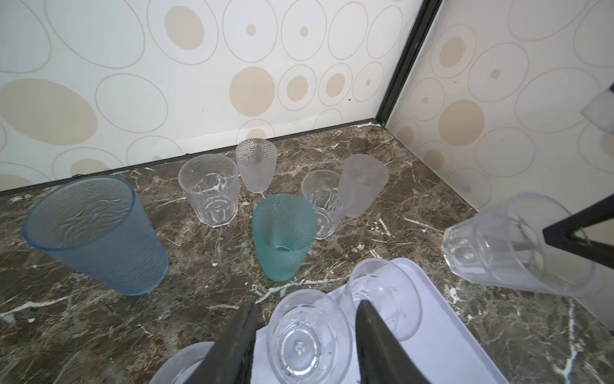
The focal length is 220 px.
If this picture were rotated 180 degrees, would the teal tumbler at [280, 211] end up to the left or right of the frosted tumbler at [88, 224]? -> left
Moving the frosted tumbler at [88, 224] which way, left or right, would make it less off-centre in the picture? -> right
